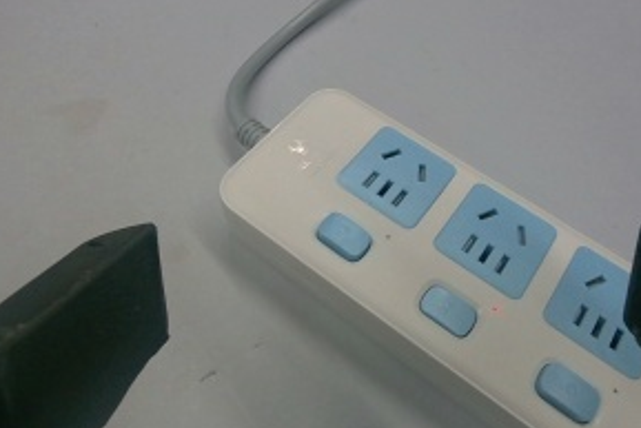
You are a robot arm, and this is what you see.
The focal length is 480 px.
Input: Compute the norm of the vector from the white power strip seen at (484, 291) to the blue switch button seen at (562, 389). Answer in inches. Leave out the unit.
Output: 1.4
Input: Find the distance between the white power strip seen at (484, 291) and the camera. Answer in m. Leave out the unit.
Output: 0.158
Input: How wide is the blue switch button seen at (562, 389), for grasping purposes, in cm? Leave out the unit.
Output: 1.2
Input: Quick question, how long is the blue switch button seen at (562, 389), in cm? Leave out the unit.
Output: 1.8
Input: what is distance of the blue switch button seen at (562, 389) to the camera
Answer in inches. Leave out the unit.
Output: 5.6
